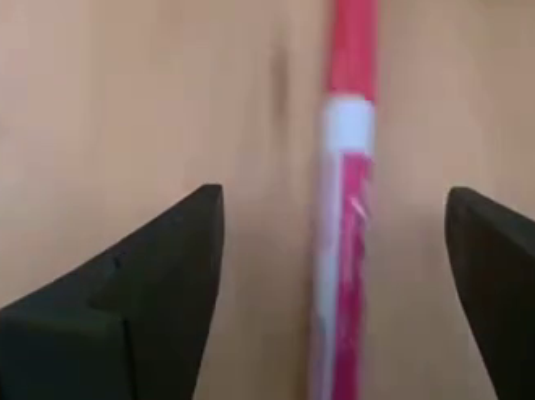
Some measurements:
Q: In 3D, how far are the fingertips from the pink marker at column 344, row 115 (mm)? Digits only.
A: 27
